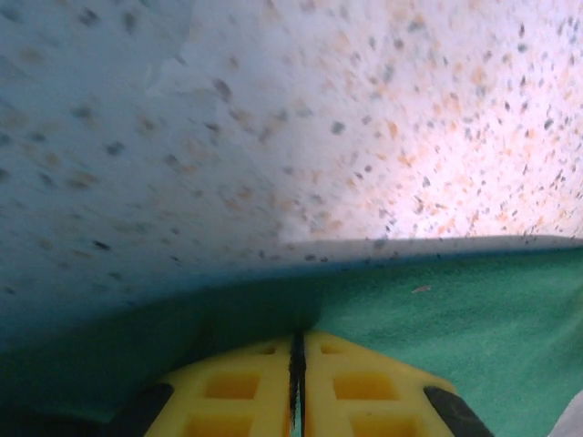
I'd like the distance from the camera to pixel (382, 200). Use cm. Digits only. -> 9.1
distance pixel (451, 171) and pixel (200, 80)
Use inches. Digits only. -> 2.8
